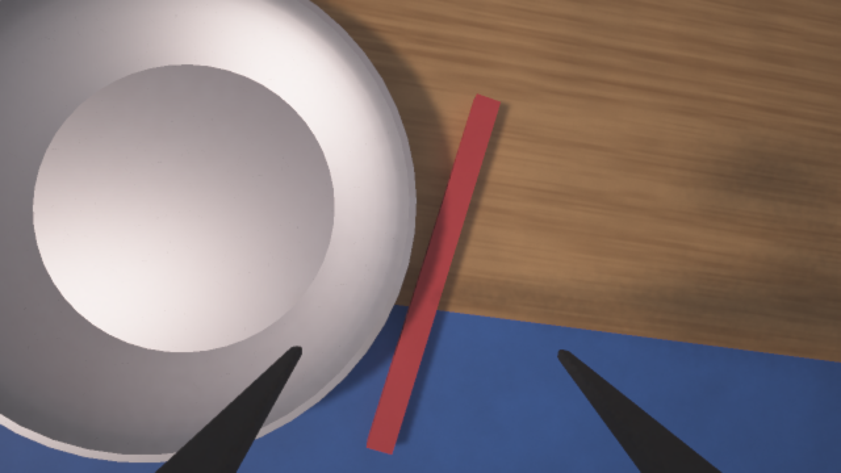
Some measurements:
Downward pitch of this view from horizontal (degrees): 85
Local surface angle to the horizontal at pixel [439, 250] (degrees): 0
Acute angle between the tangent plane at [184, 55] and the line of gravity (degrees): 67
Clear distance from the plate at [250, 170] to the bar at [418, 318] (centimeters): 2
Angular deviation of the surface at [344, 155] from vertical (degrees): 65
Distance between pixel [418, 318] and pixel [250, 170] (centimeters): 14
